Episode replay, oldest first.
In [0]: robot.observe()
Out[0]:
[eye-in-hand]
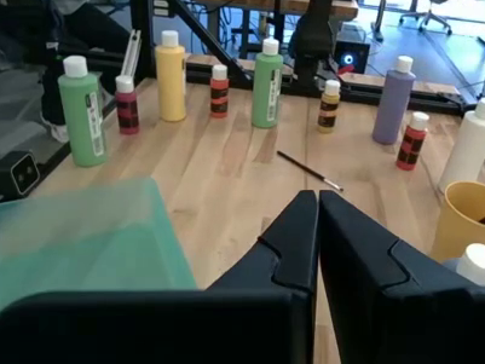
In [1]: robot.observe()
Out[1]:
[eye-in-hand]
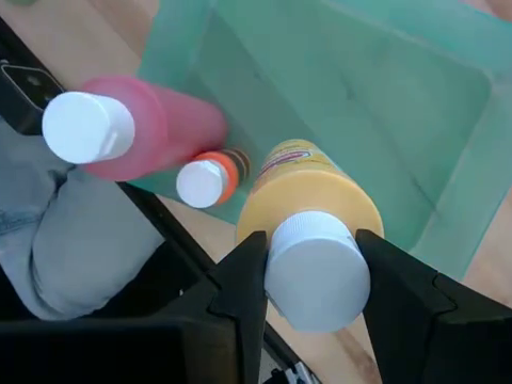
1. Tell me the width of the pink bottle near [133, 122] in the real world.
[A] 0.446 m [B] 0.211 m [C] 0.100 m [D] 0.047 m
[D] 0.047 m
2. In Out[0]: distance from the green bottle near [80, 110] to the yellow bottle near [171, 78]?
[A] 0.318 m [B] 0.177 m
[B] 0.177 m
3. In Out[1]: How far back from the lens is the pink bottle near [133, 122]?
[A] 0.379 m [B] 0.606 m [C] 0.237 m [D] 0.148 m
[D] 0.148 m
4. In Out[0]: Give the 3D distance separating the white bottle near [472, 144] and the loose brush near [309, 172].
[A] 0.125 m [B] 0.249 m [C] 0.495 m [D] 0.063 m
[B] 0.249 m
